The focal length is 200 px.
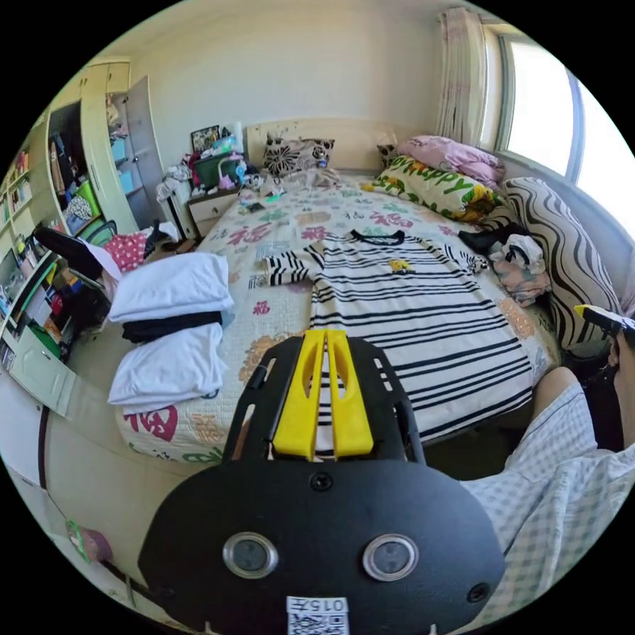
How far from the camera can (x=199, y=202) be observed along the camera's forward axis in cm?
144.0

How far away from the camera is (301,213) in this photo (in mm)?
952

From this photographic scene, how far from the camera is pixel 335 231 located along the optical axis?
77.9 centimetres

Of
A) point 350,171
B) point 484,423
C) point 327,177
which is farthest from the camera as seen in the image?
point 350,171

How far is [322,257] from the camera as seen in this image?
2.057ft

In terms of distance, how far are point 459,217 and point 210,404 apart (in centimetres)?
143.3

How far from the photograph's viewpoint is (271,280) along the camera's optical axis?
55.1 cm

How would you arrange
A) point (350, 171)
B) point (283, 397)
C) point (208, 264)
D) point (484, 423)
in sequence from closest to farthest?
point (283, 397), point (484, 423), point (208, 264), point (350, 171)

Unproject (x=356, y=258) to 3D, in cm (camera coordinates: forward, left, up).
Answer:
(62.1, -12.6, 19.3)

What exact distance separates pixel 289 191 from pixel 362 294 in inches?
48.40

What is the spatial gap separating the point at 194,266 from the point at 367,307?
445 millimetres

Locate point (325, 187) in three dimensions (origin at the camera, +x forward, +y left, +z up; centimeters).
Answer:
(131.5, -5.0, 97.9)

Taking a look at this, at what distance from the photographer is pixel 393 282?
1.750ft

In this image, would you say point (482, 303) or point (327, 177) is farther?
point (327, 177)

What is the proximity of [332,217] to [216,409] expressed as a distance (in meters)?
0.909

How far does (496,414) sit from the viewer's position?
295mm

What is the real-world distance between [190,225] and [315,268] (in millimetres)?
1776

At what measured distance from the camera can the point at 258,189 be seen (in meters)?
1.341

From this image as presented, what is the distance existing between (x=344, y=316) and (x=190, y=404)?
0.388 metres

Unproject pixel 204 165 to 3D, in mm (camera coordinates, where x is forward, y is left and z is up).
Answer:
(1323, 1040, 1385)

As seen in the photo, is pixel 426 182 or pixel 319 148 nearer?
pixel 426 182

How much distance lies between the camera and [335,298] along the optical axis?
0.480 metres
